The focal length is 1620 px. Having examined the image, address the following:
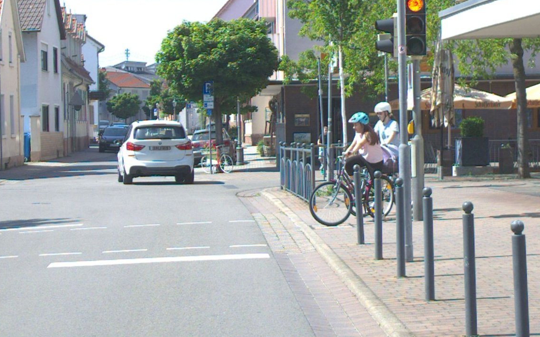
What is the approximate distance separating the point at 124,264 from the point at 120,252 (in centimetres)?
141

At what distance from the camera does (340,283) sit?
15.2 meters

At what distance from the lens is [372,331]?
472 inches

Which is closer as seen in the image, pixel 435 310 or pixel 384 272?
pixel 435 310

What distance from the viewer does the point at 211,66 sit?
5210 cm

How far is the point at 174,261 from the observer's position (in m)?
17.5

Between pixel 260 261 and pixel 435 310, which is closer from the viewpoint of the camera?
pixel 435 310

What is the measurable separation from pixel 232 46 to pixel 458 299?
39.8m

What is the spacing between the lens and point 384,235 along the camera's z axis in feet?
63.9

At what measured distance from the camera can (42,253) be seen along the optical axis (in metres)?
19.2

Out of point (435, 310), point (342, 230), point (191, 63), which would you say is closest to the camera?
point (435, 310)

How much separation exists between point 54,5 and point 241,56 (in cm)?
2280

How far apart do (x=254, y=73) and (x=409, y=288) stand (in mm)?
38430

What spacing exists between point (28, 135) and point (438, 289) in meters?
51.6

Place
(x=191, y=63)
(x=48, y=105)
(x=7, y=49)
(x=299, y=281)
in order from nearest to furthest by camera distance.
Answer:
1. (x=299, y=281)
2. (x=191, y=63)
3. (x=7, y=49)
4. (x=48, y=105)

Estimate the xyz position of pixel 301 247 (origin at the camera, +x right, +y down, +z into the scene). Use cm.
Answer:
(36, 92, 1898)

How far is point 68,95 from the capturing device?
77402mm

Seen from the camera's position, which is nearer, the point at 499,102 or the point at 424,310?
the point at 424,310

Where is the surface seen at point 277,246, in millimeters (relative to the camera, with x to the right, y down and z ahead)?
(88, 911, 19219)

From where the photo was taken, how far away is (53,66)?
7237cm

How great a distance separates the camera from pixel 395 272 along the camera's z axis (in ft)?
50.1

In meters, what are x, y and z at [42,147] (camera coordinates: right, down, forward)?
(-10.09, -0.92, 71.67)

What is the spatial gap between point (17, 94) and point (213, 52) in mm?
12575
